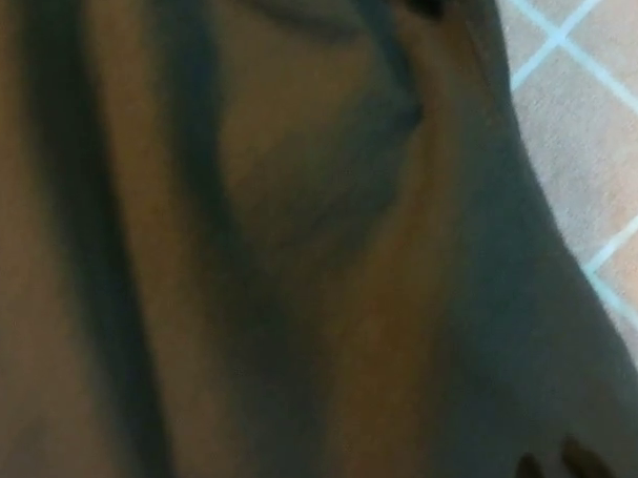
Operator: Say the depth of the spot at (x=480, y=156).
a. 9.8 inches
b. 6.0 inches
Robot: a
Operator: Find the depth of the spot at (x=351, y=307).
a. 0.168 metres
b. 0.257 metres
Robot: b
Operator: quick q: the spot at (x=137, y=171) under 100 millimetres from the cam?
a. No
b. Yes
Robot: a
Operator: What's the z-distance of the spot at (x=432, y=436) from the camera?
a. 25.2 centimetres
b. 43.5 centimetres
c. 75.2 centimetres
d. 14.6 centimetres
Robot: a
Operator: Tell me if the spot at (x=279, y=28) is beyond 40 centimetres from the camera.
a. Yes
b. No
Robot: b
